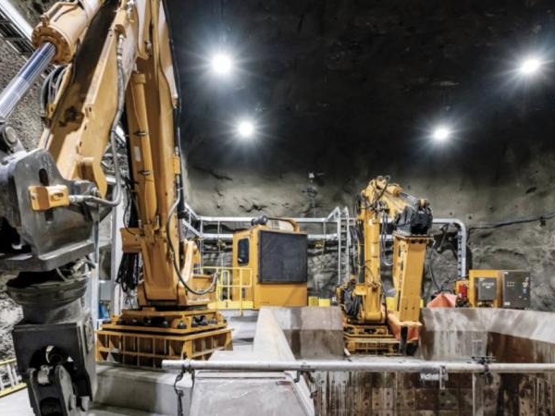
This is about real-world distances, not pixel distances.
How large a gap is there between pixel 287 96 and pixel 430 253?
8.00 m

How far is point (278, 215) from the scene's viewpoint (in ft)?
46.7

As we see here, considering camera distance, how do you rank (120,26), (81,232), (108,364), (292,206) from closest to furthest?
(81,232)
(120,26)
(108,364)
(292,206)

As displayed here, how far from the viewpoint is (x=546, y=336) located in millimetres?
5005

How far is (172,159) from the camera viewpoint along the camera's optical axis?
3200 millimetres

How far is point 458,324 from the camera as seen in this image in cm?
639

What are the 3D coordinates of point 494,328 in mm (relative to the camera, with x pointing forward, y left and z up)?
(6119, -3626, -2024)

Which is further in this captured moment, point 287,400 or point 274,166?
point 274,166

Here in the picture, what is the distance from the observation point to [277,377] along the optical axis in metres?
2.26

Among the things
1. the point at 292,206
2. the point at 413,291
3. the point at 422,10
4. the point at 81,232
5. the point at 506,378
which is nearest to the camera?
the point at 81,232

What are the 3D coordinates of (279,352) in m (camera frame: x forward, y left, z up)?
(3.09, -0.02, -1.26)

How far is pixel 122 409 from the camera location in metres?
2.91

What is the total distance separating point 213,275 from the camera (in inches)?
169

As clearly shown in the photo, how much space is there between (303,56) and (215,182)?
578 cm

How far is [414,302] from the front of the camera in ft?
23.5

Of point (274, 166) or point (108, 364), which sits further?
point (274, 166)

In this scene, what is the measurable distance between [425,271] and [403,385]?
8.94 meters

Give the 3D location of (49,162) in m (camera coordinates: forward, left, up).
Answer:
(1.29, 0.86, 0.17)

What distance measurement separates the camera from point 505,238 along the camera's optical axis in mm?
13279

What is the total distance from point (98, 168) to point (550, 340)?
587 centimetres

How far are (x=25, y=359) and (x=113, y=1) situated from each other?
1979 millimetres

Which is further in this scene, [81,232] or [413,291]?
[413,291]

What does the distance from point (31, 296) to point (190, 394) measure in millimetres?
1695
